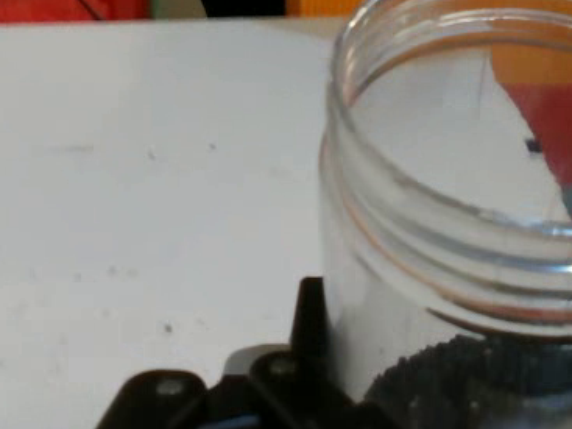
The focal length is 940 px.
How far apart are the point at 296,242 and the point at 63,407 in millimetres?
161

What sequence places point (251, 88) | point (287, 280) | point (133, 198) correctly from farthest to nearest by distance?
point (251, 88)
point (133, 198)
point (287, 280)

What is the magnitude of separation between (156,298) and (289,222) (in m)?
0.095

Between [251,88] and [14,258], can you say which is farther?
[251,88]

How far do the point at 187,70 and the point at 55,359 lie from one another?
275mm

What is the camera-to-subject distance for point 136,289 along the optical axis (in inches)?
20.28

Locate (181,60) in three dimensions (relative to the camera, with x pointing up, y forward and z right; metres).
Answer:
(0.115, 0.693, -0.077)

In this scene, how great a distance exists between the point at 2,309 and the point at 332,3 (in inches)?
15.95

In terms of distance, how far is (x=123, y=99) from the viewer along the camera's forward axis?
0.654m

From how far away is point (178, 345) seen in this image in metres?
0.485

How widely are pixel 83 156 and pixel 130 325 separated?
0.152 metres

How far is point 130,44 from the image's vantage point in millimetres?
710

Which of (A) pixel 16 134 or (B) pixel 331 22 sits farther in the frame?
(B) pixel 331 22

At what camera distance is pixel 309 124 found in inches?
24.97

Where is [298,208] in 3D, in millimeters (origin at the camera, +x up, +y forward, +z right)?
(4, 568, 8)

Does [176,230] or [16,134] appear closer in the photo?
[176,230]

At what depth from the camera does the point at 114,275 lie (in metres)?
0.523

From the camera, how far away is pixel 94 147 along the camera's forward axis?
611 millimetres

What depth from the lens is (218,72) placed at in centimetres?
68.1

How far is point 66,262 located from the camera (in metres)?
0.530

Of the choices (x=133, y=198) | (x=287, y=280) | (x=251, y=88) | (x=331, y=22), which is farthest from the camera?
(x=331, y=22)

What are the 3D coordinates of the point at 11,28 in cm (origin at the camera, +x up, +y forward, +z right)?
(14.3, 72.3, -21.1)

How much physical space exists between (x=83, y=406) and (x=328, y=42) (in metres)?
0.365
